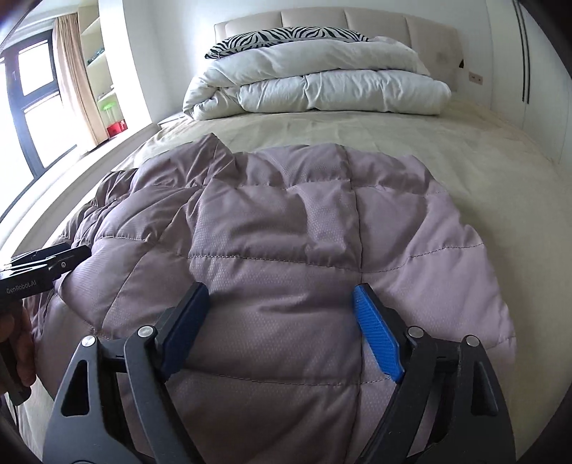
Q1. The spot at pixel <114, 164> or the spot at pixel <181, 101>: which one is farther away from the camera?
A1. Probably the spot at pixel <181, 101>.

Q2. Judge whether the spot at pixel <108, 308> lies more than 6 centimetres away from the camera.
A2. yes

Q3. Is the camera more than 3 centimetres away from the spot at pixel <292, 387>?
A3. yes

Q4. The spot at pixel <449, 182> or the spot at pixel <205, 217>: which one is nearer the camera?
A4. That's the spot at pixel <205, 217>.

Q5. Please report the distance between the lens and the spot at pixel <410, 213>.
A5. Roughly 14.2 centimetres from the viewpoint.

